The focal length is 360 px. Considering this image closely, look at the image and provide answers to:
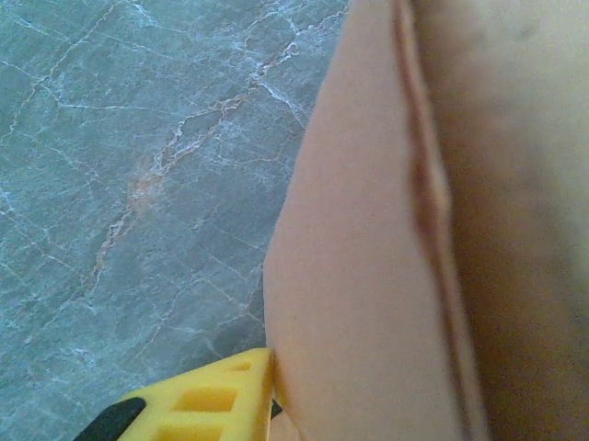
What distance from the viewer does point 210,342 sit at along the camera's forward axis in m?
0.105

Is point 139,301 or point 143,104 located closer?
point 139,301

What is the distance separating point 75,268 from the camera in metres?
0.106

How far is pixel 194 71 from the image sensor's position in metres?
0.139

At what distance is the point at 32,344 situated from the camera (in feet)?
0.319

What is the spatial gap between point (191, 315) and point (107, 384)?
0.091ft

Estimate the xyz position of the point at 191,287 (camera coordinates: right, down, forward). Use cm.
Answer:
(-3.0, 2.0, 11.0)

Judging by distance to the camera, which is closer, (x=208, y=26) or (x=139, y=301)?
(x=139, y=301)

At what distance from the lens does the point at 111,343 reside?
101 mm

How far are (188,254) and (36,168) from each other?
0.057 meters

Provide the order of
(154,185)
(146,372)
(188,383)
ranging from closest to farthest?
1. (188,383)
2. (146,372)
3. (154,185)

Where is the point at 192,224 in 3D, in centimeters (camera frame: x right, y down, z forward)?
(-3.1, 0.1, 11.7)

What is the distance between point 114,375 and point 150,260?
33 millimetres

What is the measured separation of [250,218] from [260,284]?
22 millimetres

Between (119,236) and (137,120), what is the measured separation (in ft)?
0.142

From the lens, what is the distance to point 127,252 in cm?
11.0

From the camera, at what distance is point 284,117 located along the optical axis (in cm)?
13.8

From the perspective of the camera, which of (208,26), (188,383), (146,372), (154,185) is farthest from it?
(208,26)

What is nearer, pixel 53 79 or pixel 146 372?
pixel 146 372

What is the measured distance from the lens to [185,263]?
4.41 inches

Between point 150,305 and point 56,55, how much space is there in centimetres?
10.0

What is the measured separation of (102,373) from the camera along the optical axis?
9.8 cm

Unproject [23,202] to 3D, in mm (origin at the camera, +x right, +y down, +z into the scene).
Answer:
(-82, -6, 111)
